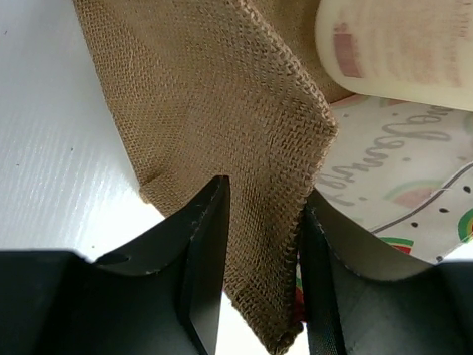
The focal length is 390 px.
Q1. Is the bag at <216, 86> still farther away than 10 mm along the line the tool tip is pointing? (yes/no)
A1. yes

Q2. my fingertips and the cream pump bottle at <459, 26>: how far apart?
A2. 12 cm

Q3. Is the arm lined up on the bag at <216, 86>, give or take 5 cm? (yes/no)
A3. yes

